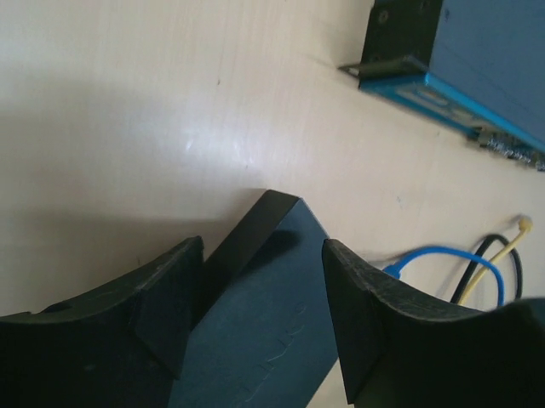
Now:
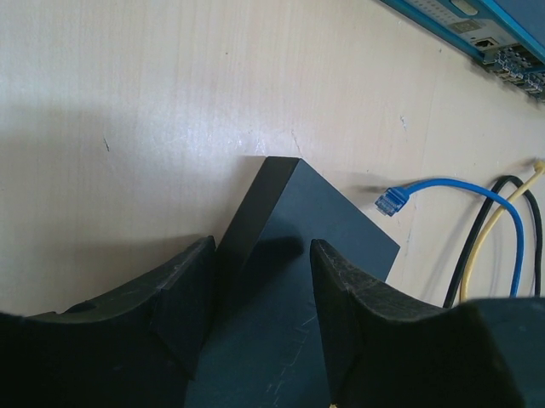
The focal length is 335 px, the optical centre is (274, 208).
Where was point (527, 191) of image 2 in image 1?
[513, 250]
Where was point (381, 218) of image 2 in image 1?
hidden
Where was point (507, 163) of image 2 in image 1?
[495, 221]
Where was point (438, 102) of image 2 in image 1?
[433, 178]
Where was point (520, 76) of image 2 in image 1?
[510, 152]
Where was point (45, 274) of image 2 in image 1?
hidden
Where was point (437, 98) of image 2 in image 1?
[432, 175]
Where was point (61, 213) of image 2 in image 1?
hidden
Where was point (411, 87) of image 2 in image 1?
[409, 169]
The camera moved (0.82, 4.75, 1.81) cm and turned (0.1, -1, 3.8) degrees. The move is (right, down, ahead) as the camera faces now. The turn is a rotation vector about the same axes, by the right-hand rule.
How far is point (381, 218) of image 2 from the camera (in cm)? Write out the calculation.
In image 1: hidden, so can't triangulate
Estimated depth: about 22.7 cm
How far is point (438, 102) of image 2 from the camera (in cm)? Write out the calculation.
In image 1: (433, 178)
Lens distortion: small
Without the rotation = (433, 178) rotated by (-0.1, 1, -3.8) degrees = (438, 168)
Shift in y = 168 - 102 = 66 px
Pixels from centre = 168 - 208 = -40 px
Depth = (focal length * move down - pixels from centre * move ahead) / shift = (335 * 4.75 - (-40) * 1.81) / 66 = (1591.25 - (-72.4)) / 66 = 1663.65 / 66 = 25.2 cm
